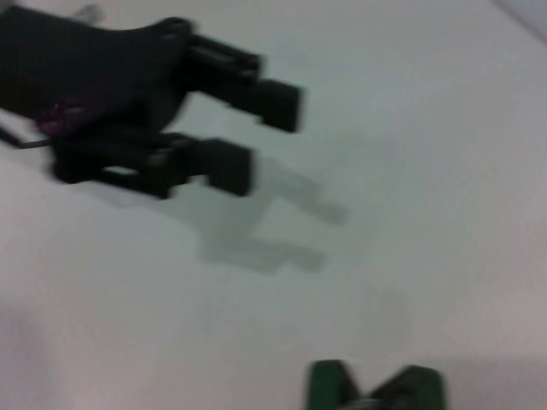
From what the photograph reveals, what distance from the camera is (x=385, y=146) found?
0.406 m

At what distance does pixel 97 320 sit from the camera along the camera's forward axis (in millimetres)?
330

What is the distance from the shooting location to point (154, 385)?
307mm

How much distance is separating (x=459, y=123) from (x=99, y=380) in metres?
0.321

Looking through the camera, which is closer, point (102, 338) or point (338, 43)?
point (102, 338)

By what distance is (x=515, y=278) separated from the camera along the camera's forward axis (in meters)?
0.337

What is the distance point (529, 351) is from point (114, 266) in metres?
0.268

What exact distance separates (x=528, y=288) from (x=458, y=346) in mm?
63

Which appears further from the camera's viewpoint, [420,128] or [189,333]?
[420,128]

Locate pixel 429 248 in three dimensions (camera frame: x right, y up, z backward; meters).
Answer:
(0.102, -0.028, -0.352)

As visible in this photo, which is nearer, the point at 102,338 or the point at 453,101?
the point at 102,338

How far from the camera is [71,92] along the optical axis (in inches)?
8.07

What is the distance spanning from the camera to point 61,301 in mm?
338

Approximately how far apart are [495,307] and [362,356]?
9.0cm

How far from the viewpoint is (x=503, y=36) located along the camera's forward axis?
0.474 m

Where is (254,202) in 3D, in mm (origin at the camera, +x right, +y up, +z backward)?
(-19, 3, -381)

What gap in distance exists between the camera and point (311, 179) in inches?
15.40

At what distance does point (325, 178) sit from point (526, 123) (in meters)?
0.165

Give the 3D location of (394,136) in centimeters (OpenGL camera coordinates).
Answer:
(9.2, 5.6, -41.3)

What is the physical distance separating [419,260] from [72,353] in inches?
8.97

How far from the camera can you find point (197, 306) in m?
0.335
